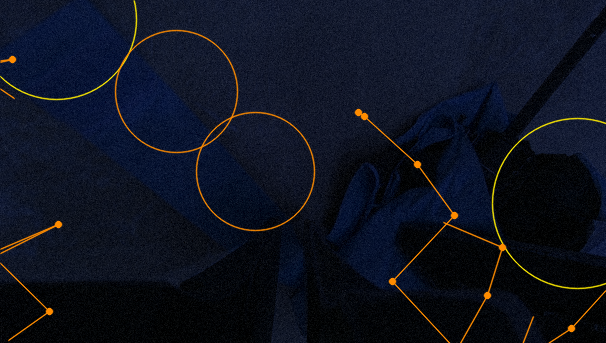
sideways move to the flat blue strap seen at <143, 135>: 4.8 centimeters to the left
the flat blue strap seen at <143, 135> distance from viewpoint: 10.3 centimeters
